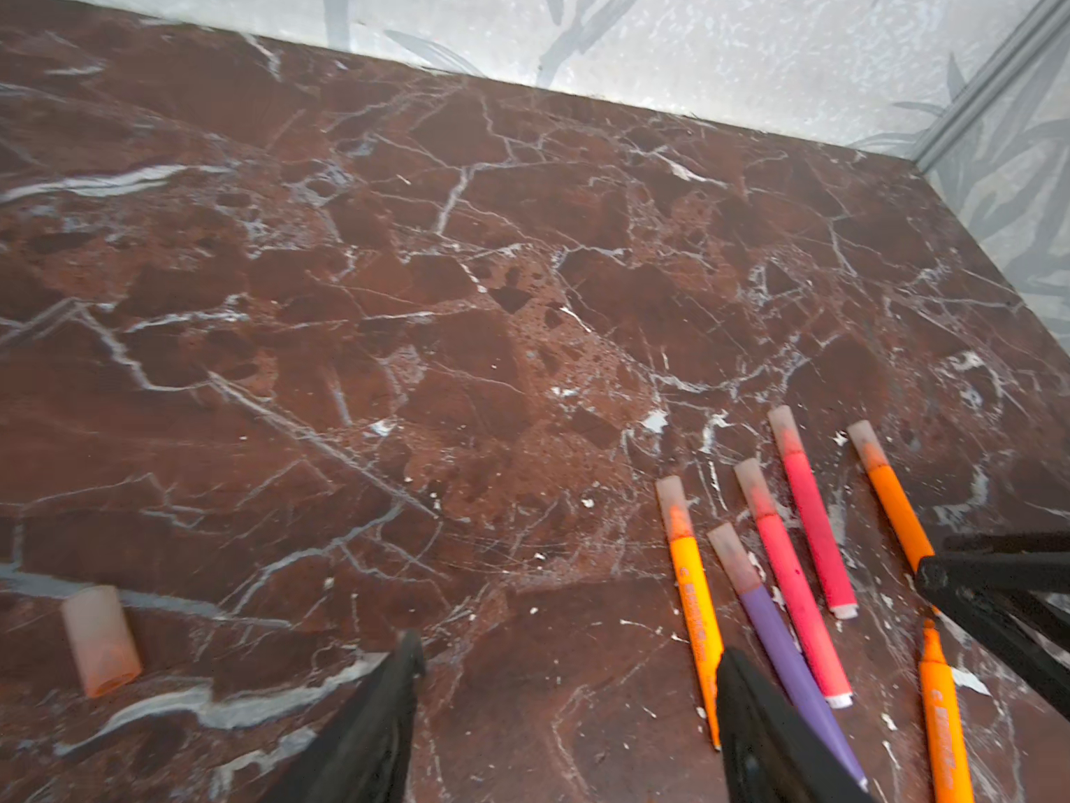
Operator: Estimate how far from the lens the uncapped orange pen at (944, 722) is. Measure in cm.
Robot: I'd say 26.1 centimeters.
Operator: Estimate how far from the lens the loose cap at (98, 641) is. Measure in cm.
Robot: I'd say 17.9 centimeters.
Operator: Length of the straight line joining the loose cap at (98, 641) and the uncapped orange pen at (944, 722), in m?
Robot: My estimate is 0.405 meters.
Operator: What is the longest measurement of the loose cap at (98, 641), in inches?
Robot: 1.6 inches end to end.
